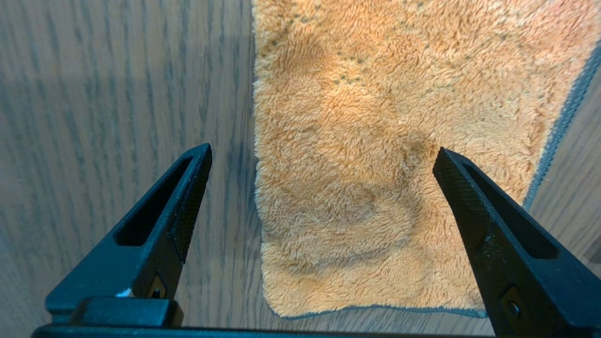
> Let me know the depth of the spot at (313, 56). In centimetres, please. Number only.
11
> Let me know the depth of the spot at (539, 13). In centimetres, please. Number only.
11
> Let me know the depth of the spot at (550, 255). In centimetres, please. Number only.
8
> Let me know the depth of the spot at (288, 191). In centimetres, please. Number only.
13
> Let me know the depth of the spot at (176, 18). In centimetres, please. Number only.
11
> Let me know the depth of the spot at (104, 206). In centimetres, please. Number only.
14
